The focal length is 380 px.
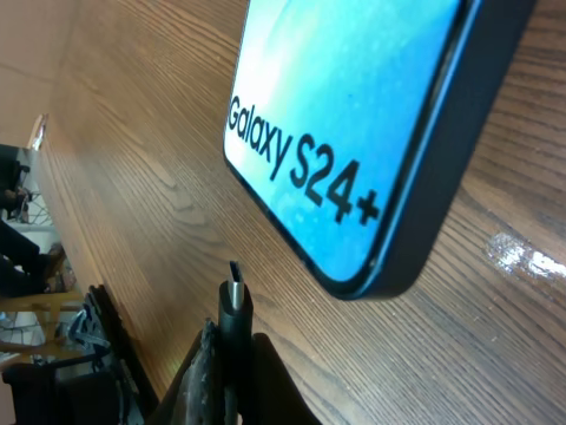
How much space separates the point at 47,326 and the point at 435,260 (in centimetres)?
225.6

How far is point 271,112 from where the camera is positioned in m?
0.079

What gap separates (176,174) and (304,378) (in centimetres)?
25.0

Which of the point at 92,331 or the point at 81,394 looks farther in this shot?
the point at 92,331

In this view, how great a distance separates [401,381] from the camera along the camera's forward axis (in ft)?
0.820

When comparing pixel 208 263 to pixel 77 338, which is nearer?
pixel 208 263

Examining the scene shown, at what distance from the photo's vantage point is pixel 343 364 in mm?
275

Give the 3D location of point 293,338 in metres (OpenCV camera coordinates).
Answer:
(0.007, 0.099, 0.305)

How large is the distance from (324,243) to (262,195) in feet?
0.084

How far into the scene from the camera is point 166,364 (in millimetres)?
407

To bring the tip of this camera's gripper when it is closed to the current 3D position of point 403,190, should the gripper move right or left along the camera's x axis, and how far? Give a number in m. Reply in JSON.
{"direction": "right", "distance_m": 0.024}

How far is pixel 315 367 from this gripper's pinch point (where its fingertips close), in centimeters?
21.4

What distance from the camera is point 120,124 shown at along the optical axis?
1.681 ft

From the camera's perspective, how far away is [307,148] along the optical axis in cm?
6.4

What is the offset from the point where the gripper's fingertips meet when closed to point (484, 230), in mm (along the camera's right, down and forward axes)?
(123, -24, 133)

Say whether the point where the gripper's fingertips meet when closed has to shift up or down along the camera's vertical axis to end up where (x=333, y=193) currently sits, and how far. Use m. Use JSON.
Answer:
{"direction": "up", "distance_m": 0.037}

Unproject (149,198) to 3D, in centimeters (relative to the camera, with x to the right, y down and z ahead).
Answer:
(-16.3, -1.7, 45.2)

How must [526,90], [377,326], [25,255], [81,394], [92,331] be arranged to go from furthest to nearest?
[25,255], [92,331], [81,394], [377,326], [526,90]

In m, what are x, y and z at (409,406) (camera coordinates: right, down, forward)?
(0.078, 0.120, 0.245)

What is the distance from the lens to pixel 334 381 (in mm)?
279

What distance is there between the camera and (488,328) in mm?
222

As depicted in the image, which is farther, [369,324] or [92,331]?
[92,331]

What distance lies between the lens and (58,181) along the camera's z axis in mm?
651

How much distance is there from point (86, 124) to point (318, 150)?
631 millimetres

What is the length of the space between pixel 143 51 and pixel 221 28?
15.7 centimetres

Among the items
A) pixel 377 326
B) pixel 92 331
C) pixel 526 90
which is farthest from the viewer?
pixel 92 331

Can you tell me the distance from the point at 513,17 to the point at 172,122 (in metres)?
0.423
